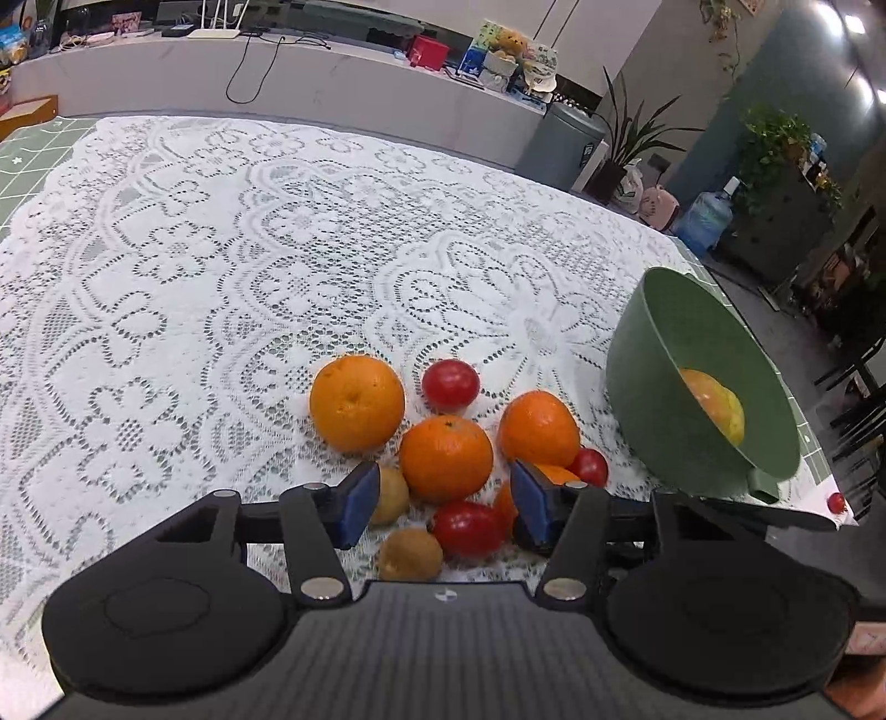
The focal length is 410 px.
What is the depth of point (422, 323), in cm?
27.6
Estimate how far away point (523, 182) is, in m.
0.525
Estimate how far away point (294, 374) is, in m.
0.216
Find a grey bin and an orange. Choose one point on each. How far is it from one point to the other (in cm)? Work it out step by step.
Grey bin: at (567, 136), depth ≈ 139.7 cm
Orange: at (358, 401), depth ≈ 18.1 cm
Difference across the image ≈ 107.3 cm
Depth difference = 139.7 - 18.1 = 121.6 cm
Total distance = √(difference across the image² + depth difference²) = √(107.3² + 121.6²) = 162.2 cm
